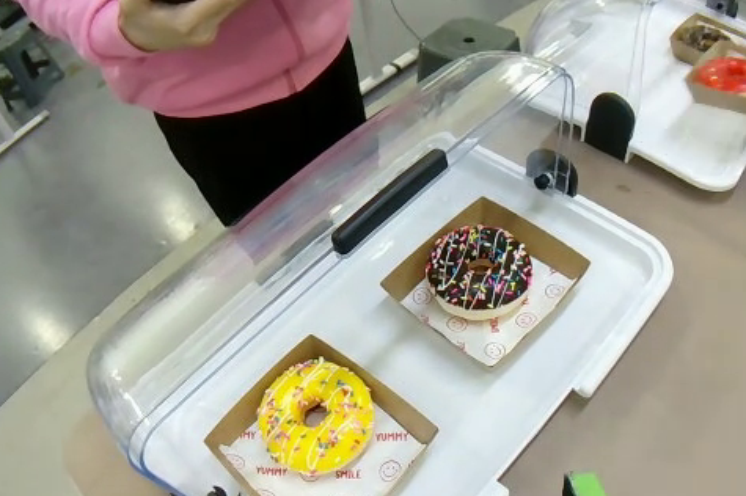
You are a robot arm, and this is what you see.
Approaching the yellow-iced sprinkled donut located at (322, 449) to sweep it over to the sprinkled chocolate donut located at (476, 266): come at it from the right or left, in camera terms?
Left
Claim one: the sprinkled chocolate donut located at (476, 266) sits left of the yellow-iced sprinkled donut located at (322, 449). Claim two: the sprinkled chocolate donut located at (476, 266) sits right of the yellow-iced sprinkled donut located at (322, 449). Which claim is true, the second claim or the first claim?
The second claim
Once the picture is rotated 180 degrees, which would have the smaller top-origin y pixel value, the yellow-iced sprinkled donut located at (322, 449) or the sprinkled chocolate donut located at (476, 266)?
The yellow-iced sprinkled donut
